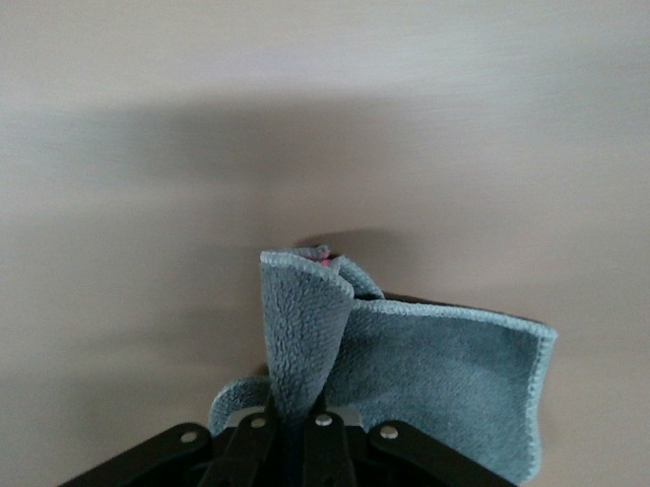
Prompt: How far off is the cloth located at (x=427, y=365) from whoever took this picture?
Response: 167 mm

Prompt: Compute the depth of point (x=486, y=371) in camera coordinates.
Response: 168 mm

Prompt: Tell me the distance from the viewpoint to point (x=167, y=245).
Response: 170 mm

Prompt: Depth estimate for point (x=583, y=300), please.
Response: 169 mm

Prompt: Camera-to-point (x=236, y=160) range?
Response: 158 mm

